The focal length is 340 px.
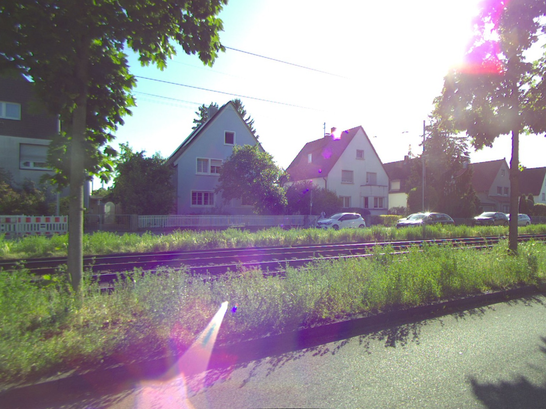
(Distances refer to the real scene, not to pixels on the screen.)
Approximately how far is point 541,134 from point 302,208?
26.5 meters

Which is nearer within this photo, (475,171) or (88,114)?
(88,114)

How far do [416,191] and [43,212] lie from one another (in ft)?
107

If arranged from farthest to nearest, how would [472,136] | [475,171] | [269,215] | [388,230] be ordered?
1. [475,171]
2. [269,215]
3. [388,230]
4. [472,136]

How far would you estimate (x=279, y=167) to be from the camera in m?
29.0

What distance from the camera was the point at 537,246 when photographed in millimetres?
8445

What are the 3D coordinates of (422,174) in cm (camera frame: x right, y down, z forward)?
(1620, -317, 3556)

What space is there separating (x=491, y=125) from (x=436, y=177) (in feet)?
109

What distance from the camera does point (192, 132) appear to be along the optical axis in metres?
36.7

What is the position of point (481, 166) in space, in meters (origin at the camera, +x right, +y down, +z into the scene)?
(34.41, -6.09, 53.48)

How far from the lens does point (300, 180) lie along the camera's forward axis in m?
33.8

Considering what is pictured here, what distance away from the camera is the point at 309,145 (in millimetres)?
46083

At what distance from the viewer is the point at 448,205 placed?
36718mm

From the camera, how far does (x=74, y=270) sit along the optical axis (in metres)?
8.61

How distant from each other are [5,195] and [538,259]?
25836 millimetres

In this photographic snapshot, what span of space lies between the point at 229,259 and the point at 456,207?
34966 mm

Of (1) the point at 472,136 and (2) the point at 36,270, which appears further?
(1) the point at 472,136

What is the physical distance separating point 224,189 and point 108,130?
73.8 ft

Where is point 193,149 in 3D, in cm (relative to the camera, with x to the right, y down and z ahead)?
(-694, -461, 3002)

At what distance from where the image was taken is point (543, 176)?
60.1m

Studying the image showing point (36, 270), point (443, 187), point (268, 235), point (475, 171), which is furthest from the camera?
point (475, 171)

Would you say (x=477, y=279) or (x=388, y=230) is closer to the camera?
(x=477, y=279)

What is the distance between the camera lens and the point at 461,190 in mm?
37300
